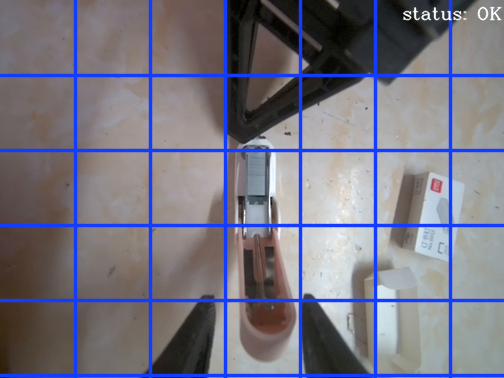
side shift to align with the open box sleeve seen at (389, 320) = 3.9 inches right
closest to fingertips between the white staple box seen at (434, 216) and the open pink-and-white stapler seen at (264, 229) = the open pink-and-white stapler
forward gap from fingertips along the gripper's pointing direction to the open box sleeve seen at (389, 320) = 1.4 inches
